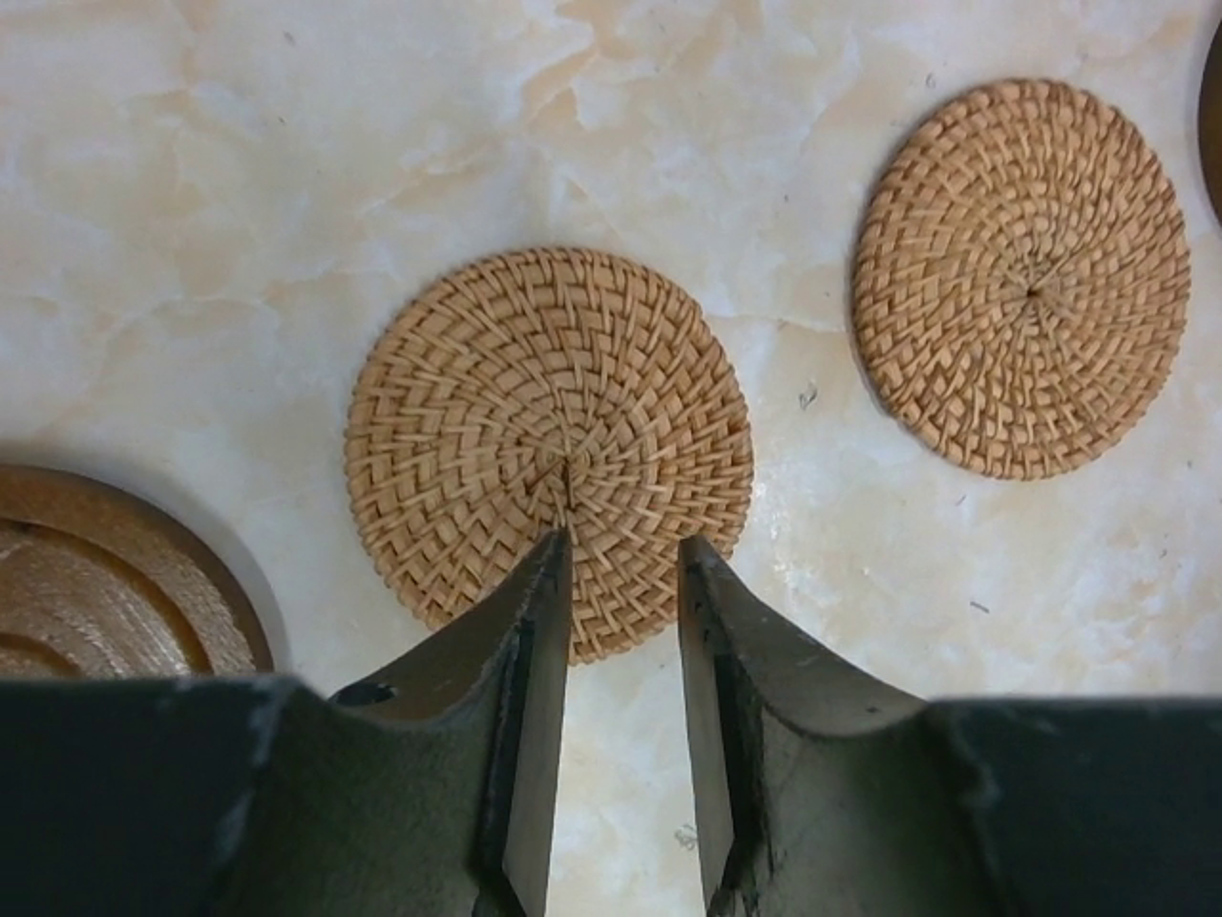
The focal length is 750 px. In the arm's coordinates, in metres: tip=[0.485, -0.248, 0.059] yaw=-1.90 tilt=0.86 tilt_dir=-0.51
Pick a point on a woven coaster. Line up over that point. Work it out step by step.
Woven coaster: at (550, 449)
Where the gripper would land: (599, 535)
Error right in the picture ≈ -0.011 m
Error up in the picture ≈ 0.020 m
Picture right, in the arm's axes = (cos(yaw), sin(yaw)) = (cos(-1.90), sin(-1.90)) = (-0.323, -0.946)
Picture up, in the arm's axes = (-sin(yaw), cos(yaw)) = (0.946, -0.323)
Move = error right × picture right + error up × picture up = -0.011 × (-0.323, -0.946) + 0.020 × (0.946, -0.323) = (0.022, 0.004) m
New position = tip + move = (0.485, -0.248) + (0.022, 0.004) = (0.507, -0.244) m
Length of the move = √(0.022² + 0.004²) = 0.022 m
Lined up before moving (within 0.02 m)? 0.022 ≥ 0.02, so no
